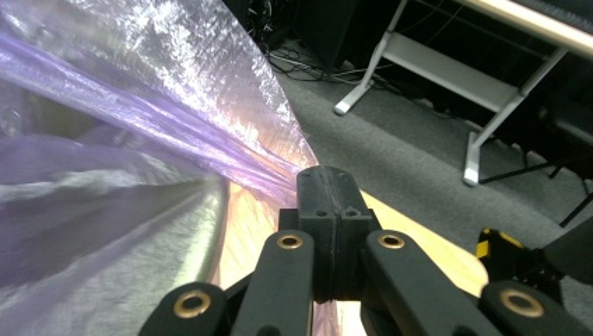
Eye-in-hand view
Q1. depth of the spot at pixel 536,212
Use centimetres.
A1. Approximately 153.6 centimetres.

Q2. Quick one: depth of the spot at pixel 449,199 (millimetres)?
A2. It's roughly 1441 millimetres from the lens.

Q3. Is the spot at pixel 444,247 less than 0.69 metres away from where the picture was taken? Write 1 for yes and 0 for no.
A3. 1

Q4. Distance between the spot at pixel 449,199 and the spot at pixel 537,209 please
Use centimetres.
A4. ~52.8 centimetres

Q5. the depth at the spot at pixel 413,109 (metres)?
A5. About 1.912 metres.

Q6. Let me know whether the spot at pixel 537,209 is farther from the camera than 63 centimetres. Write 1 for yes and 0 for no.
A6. 1

